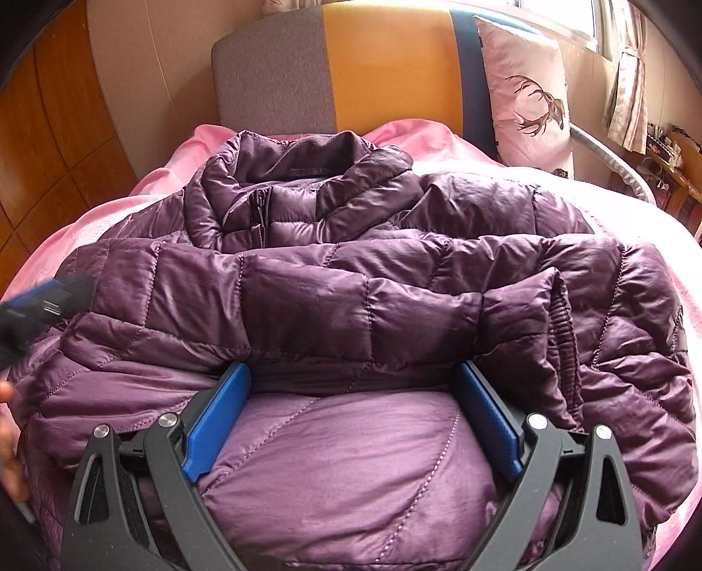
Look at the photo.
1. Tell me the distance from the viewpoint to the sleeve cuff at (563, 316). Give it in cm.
7.5 centimetres
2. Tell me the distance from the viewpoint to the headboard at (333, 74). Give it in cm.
59.7 centimetres
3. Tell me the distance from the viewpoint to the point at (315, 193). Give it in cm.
15.0 centimetres
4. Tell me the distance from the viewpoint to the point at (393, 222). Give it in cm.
13.7 centimetres
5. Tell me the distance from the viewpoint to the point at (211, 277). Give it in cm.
9.5 centimetres
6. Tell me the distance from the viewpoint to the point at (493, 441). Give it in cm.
6.2 centimetres
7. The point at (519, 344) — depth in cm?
7.6 centimetres
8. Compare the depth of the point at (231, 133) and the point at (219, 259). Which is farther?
The point at (231, 133)
